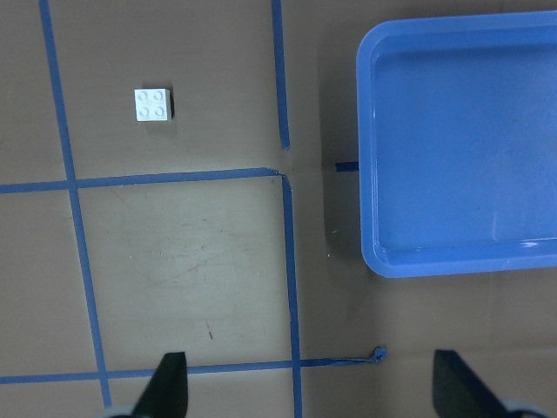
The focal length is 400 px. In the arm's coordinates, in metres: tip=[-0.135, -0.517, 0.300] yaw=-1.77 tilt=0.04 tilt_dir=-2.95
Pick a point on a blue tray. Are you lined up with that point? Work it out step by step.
Blue tray: pixel (457, 91)
Where the gripper would land: (288, 219)
Gap right in the image ~ 0.186 m
Gap up in the image ~ 0.138 m
Image right, in the arm's axes = (cos(yaw), sin(yaw)) = (cos(-1.77), sin(-1.77)) = (-0.198, -0.980)
Image up, in the arm's axes = (-sin(yaw), cos(yaw)) = (0.980, -0.198)
Move = gap right * image right + gap up * image up = 0.186 * (-0.198, -0.980) + 0.138 * (0.980, -0.198) = (0.098, -0.210) m
Goal = tip + move = (-0.135, -0.517) + (0.098, -0.210) = (-0.037, -0.727) m
Length of the move = sqrt(0.098**2 + (-0.210)**2) = 0.232 m
Lined up (within 0.02 m)? 0.232 >= 0.02, so no
